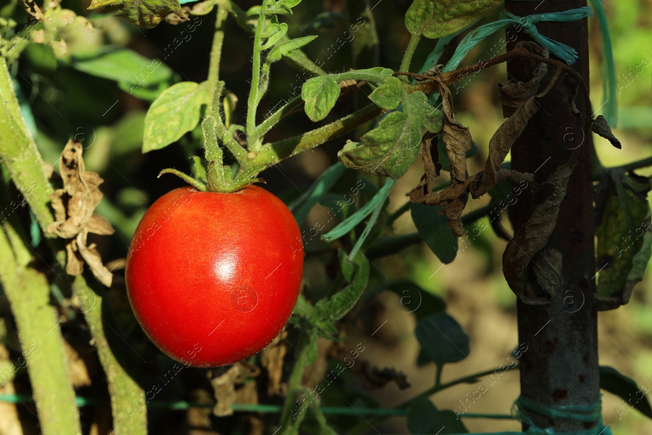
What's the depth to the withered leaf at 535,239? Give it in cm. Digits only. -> 31.9
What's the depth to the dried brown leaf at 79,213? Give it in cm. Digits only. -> 34.3
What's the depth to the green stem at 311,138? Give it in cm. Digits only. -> 32.7
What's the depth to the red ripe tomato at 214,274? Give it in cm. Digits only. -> 30.1
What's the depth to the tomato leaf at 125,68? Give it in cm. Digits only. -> 42.3
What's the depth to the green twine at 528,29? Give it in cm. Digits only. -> 31.6
